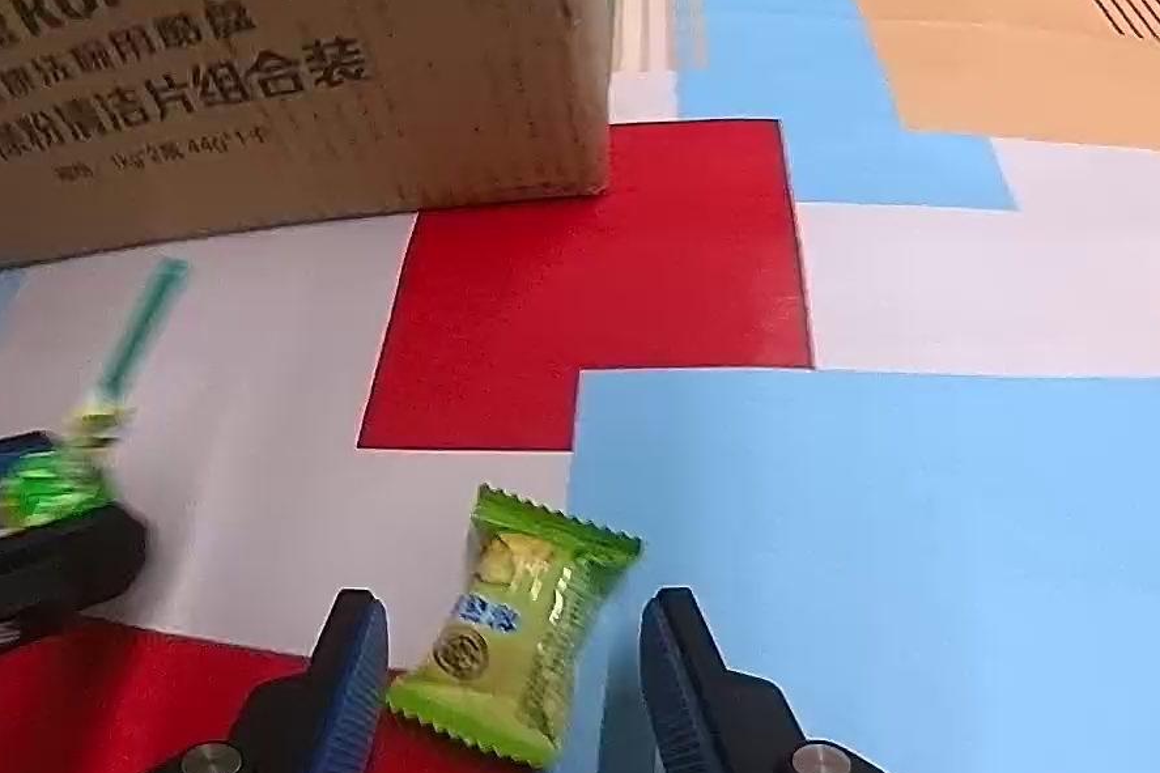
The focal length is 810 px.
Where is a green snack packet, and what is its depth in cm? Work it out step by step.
Location: (522, 627)
Edges: (462, 746), (561, 512)
Size in pixels = sqrt((561 - 462)^2 + (746 - 512)^2) = 254 px
True size ≈ 4.4 cm
Depth = focal length * true size / size in pixels = 810 * 4.4 / 254 = 14.0 cm
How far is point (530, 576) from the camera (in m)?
0.13
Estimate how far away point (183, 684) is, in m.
0.15
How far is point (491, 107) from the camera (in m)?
0.17
